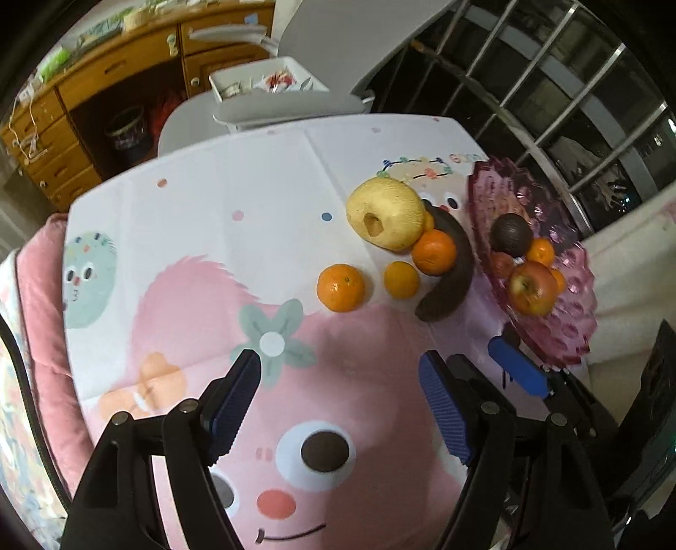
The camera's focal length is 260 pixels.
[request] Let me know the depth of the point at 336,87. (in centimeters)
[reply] Around 42.8 cm.
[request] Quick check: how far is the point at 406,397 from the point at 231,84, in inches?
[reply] Around 33.1 in.
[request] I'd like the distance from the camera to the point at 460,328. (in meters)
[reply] Around 0.252 m.
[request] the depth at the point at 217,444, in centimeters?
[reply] Around 6.7 cm.
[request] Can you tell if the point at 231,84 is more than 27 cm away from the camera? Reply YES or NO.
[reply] YES.
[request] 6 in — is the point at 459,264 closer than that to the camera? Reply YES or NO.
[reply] NO.
